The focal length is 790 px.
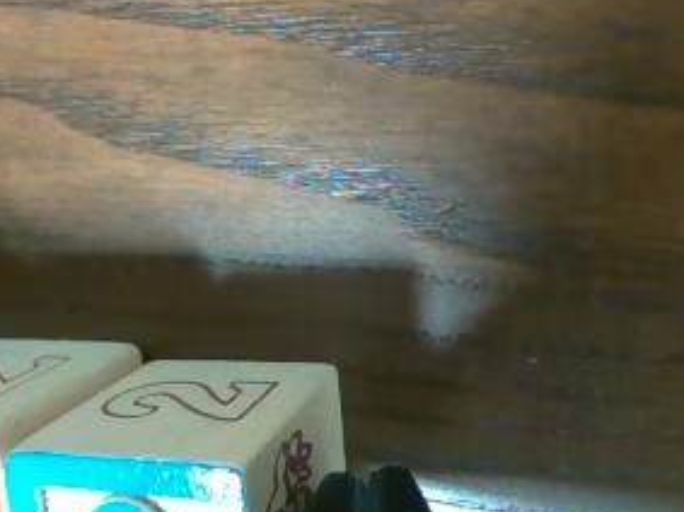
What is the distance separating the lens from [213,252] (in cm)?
10.7

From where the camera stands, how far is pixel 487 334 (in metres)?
0.098

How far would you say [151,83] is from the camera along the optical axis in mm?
105

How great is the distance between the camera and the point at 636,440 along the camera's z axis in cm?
9.5

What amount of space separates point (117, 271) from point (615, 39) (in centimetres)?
7.3

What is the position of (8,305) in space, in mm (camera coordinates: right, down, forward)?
(-51, 7, 120)

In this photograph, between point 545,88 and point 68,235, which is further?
point 68,235

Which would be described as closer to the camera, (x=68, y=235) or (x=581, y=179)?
(x=581, y=179)

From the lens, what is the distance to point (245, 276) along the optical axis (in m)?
0.106

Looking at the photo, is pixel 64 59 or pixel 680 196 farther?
pixel 64 59

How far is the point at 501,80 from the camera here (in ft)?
0.298

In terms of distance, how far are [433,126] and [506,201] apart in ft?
0.041

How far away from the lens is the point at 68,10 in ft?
0.349

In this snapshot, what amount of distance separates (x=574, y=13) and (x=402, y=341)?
0.045 meters

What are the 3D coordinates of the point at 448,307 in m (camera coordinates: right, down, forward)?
(0.013, 0.006, 0.098)

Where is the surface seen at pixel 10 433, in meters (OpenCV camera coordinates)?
(-0.037, 0.020, 0.089)

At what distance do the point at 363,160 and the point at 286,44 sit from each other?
0.057 feet

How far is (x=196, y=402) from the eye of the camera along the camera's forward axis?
0.310 ft

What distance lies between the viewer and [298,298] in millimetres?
105

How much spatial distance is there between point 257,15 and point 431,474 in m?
0.063

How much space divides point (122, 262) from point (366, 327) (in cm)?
3.7
